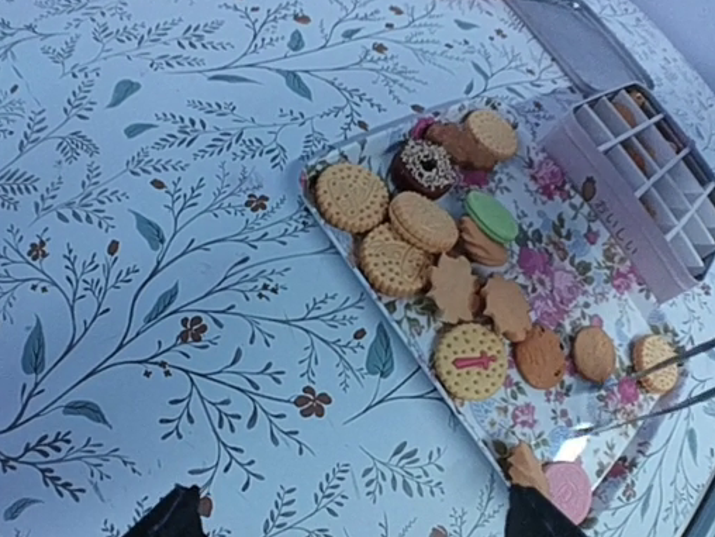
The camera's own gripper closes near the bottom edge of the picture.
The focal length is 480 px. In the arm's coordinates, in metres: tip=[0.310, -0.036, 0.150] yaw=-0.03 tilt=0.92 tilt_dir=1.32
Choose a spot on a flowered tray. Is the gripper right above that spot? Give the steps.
Flowered tray: at (574, 274)
Going straight down, the gripper lands at: (273, 494)
Gap right in the picture: about 0.220 m
Gap up in the picture: about 0.151 m
Picture right, in the arm's axes = (cos(yaw), sin(yaw)) = (cos(-0.03), sin(-0.03)) = (1.000, -0.030)
Picture up, in the arm's axes = (-sin(yaw), cos(yaw)) = (0.030, 1.000)
Move = gap right * picture right + gap up * picture up = 0.220 * (1.000, -0.030) + 0.151 * (0.030, 1.000) = (0.225, 0.144) m
New position = tip + move = (0.310, -0.036) + (0.225, 0.144) = (0.535, 0.108) m
Length of the move = sqrt(0.225^2 + 0.144^2) = 0.267 m
Lined up (within 0.02 m)? 0.267 >= 0.02, so no
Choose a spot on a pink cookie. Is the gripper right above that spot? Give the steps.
Pink cookie: at (569, 481)
Going straight down, the gripper lands at: (273, 494)
Gap right in the picture: about 0.181 m
Gap up in the picture: about -0.001 m
Picture right, in the arm's axes = (cos(yaw), sin(yaw)) = (cos(-0.03), sin(-0.03)) = (1.000, -0.030)
Picture up, in the arm's axes = (-sin(yaw), cos(yaw)) = (0.030, 1.000)
Move = gap right * picture right + gap up * picture up = 0.181 * (1.000, -0.030) + (-0.001) * (0.030, 1.000) = (0.181, -0.006) m
New position = tip + move = (0.310, -0.036) + (0.181, -0.006) = (0.491, -0.042) m
Length of the move = sqrt(0.181^2 + (-0.006)^2) = 0.181 m
Lined up (within 0.02 m)? 0.181 >= 0.02, so no
